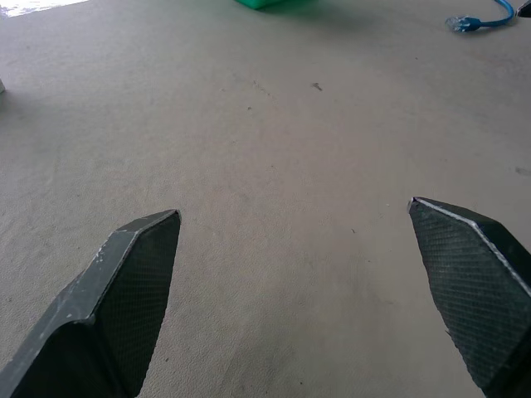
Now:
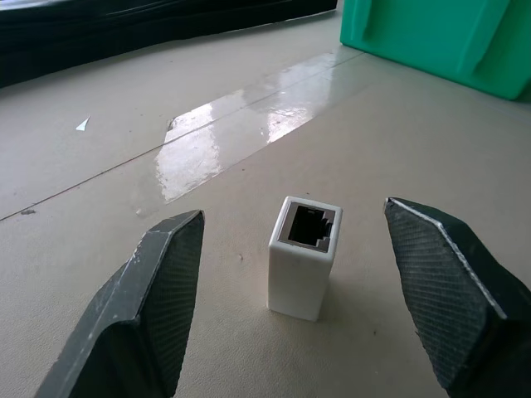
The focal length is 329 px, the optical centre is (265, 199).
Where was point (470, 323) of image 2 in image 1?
on the gripper
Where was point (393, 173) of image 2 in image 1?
[110, 46]
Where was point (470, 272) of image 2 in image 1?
on the gripper
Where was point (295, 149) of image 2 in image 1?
[33, 24]
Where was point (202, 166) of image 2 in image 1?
out of view
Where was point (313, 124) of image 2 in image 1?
[66, 11]
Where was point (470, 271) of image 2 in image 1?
on the gripper
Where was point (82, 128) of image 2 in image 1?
out of view
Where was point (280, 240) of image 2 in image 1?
moved
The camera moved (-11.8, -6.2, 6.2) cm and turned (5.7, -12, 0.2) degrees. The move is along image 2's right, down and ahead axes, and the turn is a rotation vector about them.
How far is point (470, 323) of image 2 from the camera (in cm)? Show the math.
Match in image 1: it moves with the camera, so can't triangulate
Estimated depth ≈ 6.1 cm
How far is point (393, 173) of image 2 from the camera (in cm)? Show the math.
Match in image 1: (110, 46)
Lens distortion: small
Corrected for the turn = (110, 46) rotated by (-5.7, 12, -0.2) degrees = (191, 94)
Parallax in x = 191 - 393 = -202 px
Pixels from centre = 191 - 265 = -74 px
Depth = (focal length × move right - pixels from centre × move ahead) / parallax = (329 × (-11.8) - (-74) × 6.2) / (-202) = (-3882.2 - (-458.8)) / (-202) = -3423.4 / (-202) = 16.9 cm
